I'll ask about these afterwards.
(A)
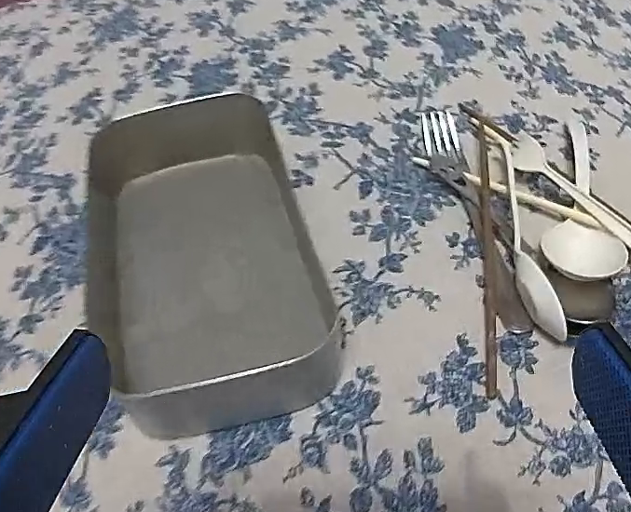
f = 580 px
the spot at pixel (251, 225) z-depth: 37.2 cm
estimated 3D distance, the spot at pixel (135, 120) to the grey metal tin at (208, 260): 11.1 cm
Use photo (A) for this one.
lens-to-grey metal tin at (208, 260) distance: 35.6 cm
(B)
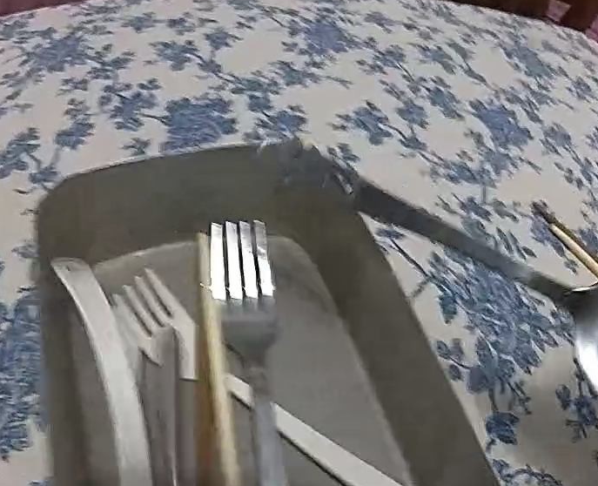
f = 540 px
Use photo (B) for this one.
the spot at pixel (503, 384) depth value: 22.5 cm
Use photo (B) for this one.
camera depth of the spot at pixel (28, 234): 25.5 cm
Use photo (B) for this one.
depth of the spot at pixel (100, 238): 23.0 cm
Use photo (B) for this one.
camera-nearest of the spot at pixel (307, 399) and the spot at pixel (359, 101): The spot at pixel (307, 399)
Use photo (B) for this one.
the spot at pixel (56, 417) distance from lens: 14.9 cm
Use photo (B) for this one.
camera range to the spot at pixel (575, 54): 59.1 cm
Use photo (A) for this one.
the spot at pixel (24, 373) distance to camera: 31.1 cm
